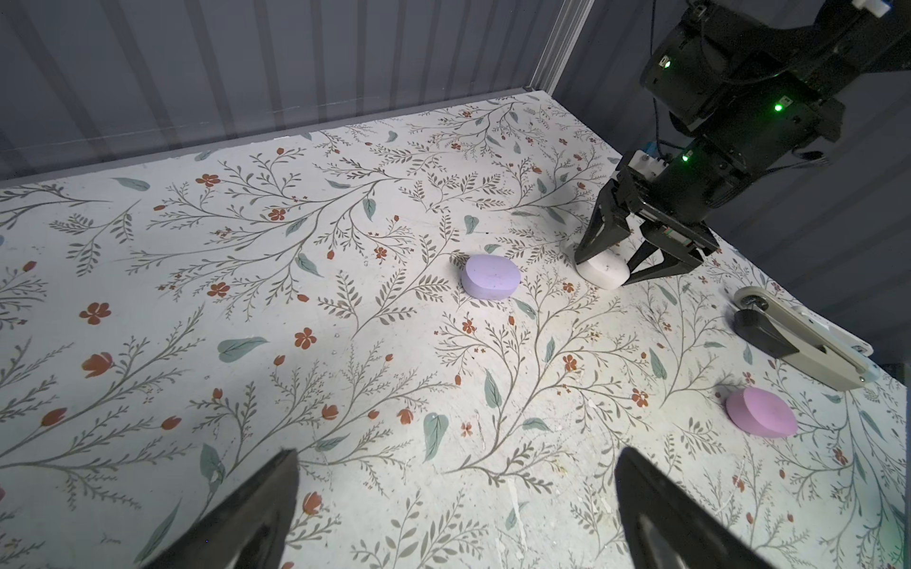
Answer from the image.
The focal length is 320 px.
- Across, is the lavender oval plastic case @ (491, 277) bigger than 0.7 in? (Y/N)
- Y
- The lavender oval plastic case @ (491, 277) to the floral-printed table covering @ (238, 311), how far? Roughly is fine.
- about 9 in
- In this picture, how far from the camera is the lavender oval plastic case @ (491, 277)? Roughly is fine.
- about 12 in
